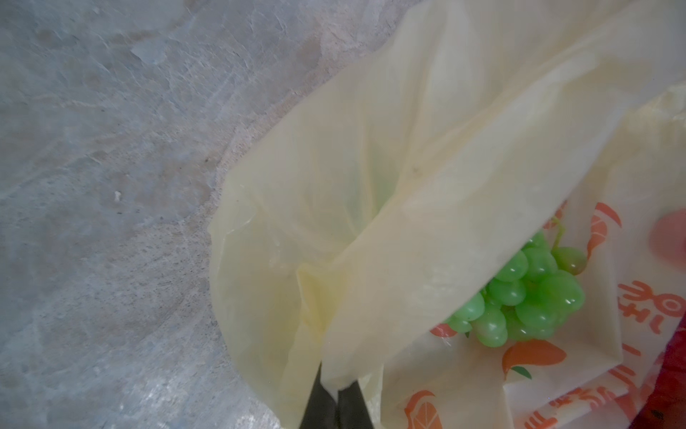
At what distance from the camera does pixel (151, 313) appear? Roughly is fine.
12 centimetres.

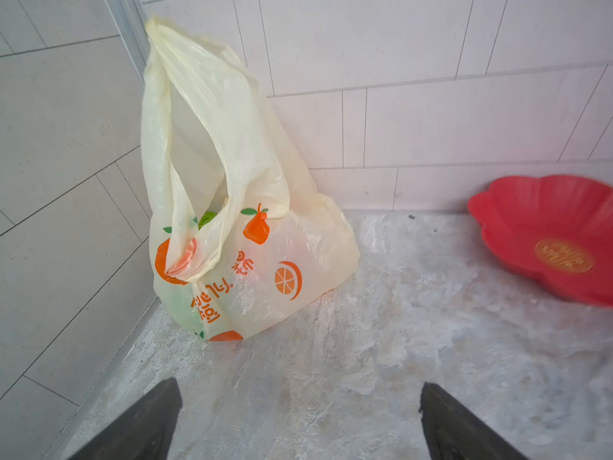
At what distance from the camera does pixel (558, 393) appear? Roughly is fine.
24 centimetres.

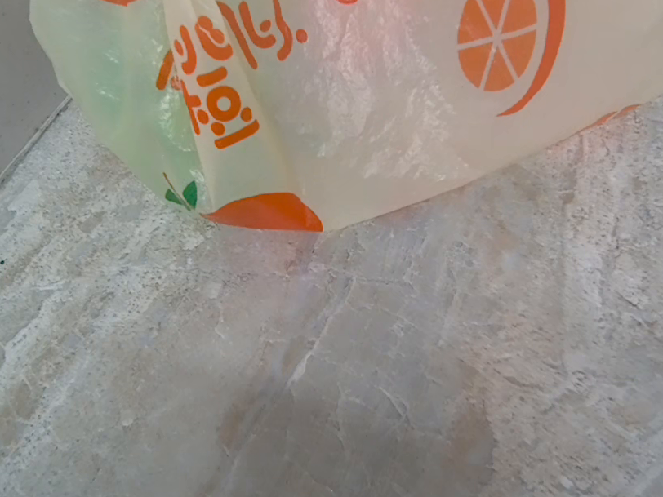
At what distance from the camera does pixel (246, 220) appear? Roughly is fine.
20 centimetres.

